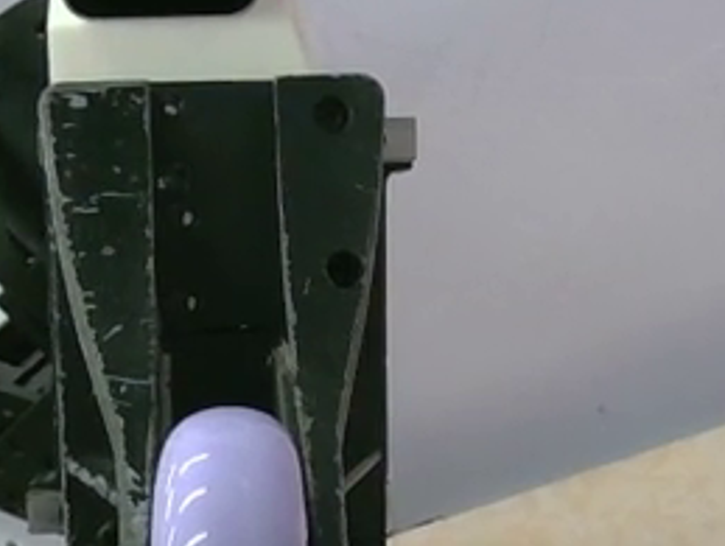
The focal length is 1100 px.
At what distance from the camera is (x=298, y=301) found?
0.200 m

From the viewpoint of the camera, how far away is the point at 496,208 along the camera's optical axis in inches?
27.82

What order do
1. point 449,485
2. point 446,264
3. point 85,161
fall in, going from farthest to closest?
point 449,485 > point 446,264 > point 85,161

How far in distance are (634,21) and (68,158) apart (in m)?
0.519

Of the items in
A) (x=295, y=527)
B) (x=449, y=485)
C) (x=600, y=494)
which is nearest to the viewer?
(x=295, y=527)

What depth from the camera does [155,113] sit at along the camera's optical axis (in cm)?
22.4

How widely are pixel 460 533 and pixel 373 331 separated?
1.585 ft

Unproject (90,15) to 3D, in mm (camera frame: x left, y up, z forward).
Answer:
(58, 54, 237)

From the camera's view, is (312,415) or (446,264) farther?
(446,264)

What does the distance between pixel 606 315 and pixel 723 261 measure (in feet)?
0.257

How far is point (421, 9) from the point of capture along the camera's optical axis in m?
0.667

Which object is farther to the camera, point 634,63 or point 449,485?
point 449,485

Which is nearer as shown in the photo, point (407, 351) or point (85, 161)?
point (85, 161)

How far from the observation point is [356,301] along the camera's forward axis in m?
0.201

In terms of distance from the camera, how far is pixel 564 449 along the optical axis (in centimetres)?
76.5

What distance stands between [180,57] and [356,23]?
0.447 metres

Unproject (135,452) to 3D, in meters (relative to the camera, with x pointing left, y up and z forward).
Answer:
(0.037, -0.029, 0.174)

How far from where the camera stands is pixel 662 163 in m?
0.696

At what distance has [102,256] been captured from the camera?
201 mm

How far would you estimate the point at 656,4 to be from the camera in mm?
665

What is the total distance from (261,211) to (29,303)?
128 mm

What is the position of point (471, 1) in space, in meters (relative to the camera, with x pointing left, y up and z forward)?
(-0.061, 0.154, 0.665)

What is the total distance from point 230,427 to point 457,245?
0.578 meters
